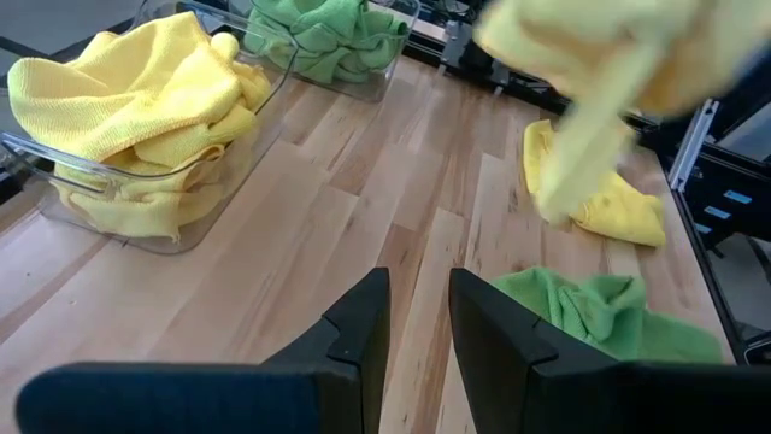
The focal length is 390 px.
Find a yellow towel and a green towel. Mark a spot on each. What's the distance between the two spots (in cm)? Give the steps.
Yellow towel: pixel (142, 107), depth ≈ 29.6 cm
Green towel: pixel (595, 309), depth ≈ 37.3 cm
Gap in the image plane ≈ 42.4 cm
Depth gap = 37.3 - 29.6 = 7.7 cm
Distance = √(gap in the image plane² + depth gap²) = √(42.4² + 7.7²) = 43.1 cm
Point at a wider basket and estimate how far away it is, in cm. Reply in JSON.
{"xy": [33, 158], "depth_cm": 28.6}
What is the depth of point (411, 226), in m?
0.438
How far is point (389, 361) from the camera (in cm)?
33.0
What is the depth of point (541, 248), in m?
0.464
